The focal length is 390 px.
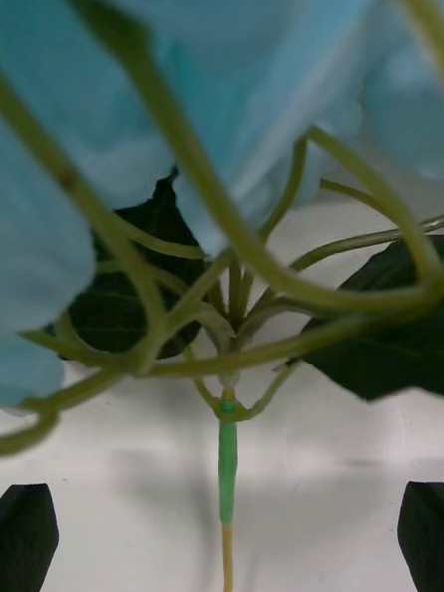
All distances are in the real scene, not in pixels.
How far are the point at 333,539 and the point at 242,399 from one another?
6.2 centimetres

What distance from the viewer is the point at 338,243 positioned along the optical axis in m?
0.092

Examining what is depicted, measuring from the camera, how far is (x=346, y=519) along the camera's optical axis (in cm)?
12.4

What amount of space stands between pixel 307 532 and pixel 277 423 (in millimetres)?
46

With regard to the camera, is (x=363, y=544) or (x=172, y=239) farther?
(x=363, y=544)

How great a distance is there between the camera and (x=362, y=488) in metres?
0.118

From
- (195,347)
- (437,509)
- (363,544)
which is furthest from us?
(363,544)

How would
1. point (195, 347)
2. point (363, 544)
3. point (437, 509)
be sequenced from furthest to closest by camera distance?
point (363, 544)
point (195, 347)
point (437, 509)

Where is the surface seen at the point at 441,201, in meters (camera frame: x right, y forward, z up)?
(0.048, 0.086, 0.021)

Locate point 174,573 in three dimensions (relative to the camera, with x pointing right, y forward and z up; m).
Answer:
(-0.018, 0.143, -0.104)

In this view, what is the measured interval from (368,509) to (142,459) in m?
0.073

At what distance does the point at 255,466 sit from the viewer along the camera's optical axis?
0.119 m

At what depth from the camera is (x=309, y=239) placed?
0.304 ft

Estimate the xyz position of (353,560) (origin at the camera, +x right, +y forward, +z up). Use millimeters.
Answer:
(45, 130, -90)

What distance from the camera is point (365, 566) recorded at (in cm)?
13.1

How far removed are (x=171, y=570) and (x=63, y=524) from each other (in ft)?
0.143

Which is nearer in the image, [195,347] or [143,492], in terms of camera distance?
[195,347]

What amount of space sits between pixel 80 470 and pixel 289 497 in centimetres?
6.9

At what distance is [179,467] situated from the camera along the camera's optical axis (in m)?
0.123

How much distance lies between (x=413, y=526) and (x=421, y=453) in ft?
0.085

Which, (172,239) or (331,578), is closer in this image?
(172,239)

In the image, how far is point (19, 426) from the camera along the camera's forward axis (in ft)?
0.408

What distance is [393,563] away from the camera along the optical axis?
0.422 ft
